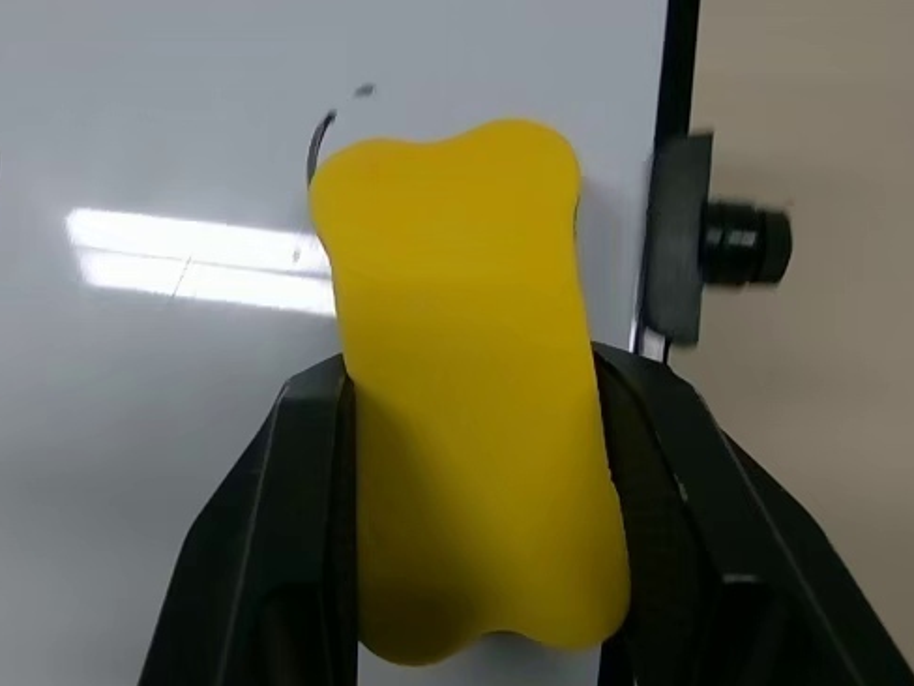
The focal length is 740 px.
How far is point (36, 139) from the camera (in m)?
0.14
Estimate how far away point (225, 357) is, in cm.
12.7
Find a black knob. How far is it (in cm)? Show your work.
Location: (746, 250)
Edge pixels: (700, 241), (792, 250)
Size in the image = sqrt((792 - 700)^2 + (250 - 241)^2) = 92 px
Actual size: about 1.6 cm
Distance = focal length * actual size / size in the image = 740 * 1.6 / 92 = 12.9 cm
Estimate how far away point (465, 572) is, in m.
0.09
